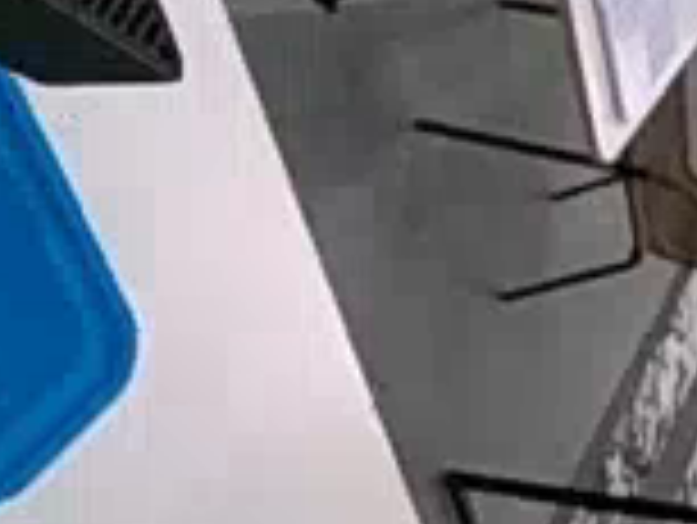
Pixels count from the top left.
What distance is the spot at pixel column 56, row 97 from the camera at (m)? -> 0.46
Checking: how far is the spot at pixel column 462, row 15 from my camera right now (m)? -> 2.26
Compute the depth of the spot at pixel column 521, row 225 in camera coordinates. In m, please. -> 2.52
